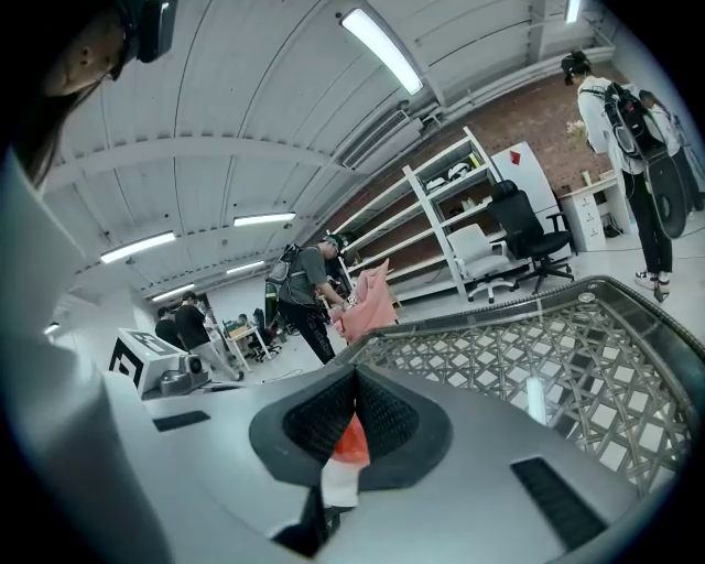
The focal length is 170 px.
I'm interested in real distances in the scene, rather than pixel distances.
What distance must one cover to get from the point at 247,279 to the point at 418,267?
5370 mm

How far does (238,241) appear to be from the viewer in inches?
141.37

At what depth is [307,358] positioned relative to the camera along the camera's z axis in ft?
8.758

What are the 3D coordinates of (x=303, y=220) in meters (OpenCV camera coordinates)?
(-1.406, -1.672, 4.236)

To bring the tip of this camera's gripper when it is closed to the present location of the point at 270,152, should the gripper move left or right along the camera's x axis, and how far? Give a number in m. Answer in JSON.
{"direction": "left", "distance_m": 1.063}

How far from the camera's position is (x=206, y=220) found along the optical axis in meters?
2.314

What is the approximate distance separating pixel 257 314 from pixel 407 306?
337.6 cm

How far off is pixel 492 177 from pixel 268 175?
11.019 feet

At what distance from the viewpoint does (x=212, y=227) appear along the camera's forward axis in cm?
256.7

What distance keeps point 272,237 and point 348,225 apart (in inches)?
95.43

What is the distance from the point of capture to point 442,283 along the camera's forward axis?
8.328 ft

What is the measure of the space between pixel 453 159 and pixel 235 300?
6574 millimetres

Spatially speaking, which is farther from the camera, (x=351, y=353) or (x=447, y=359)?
(x=351, y=353)

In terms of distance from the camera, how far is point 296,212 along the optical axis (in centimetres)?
364.0

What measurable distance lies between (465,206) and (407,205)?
116.9 centimetres

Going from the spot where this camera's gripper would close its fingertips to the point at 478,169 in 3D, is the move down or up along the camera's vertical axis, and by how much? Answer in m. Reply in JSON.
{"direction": "up", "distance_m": 1.451}

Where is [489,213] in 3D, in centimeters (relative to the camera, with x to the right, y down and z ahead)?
(205.1, -106.3, 202.5)

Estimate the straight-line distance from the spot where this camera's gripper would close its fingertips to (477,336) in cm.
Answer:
28.4

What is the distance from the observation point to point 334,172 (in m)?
2.805

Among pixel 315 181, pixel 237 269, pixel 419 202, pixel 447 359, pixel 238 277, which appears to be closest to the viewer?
pixel 447 359

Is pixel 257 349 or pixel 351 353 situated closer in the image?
pixel 351 353

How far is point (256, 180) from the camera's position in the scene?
2155 millimetres

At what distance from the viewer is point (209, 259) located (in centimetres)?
354.1

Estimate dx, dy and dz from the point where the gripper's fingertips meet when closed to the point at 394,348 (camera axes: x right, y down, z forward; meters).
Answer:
(0.104, 0.109, 0.279)

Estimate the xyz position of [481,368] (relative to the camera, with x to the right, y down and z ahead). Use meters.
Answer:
(0.183, 0.124, 0.190)

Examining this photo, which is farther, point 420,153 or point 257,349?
point 257,349

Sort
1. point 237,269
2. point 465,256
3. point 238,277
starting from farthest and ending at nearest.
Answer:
1. point 238,277
2. point 237,269
3. point 465,256
